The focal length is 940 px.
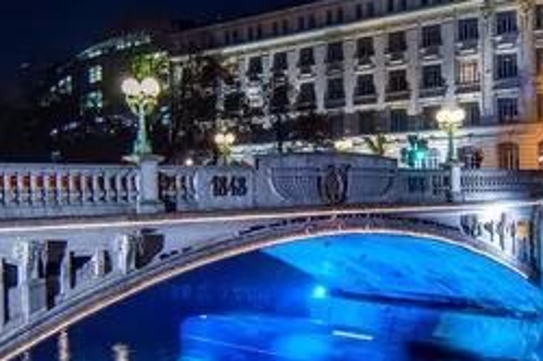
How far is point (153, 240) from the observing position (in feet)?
64.0

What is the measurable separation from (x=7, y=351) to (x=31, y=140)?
142ft

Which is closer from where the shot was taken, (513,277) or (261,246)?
(261,246)

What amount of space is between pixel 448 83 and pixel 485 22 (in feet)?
14.3

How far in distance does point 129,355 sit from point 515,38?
103 ft

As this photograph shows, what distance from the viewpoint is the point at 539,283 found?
32465mm

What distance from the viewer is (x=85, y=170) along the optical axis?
59.3ft

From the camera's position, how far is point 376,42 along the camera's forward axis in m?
62.2

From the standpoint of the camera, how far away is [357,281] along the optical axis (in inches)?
1511

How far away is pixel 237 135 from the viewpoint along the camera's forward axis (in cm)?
6529

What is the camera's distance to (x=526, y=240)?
3239cm

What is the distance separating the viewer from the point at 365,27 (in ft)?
205

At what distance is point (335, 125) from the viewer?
64.4 meters

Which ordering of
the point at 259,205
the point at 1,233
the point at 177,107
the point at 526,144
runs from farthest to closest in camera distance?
1. the point at 526,144
2. the point at 177,107
3. the point at 259,205
4. the point at 1,233

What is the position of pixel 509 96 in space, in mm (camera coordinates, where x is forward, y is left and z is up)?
(55731, -14150, 4967)

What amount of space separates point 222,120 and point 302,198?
32.8 m

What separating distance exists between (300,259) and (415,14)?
28399 millimetres

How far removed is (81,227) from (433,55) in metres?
44.7

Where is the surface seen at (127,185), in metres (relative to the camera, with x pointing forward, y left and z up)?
(19.16, 2.92, -0.12)

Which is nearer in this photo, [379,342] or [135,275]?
[135,275]

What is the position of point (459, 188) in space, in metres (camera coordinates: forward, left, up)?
(29.60, -5.95, -0.24)

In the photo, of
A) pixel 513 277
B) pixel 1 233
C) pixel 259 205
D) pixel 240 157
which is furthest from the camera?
pixel 240 157

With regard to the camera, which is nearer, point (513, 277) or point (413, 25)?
point (513, 277)
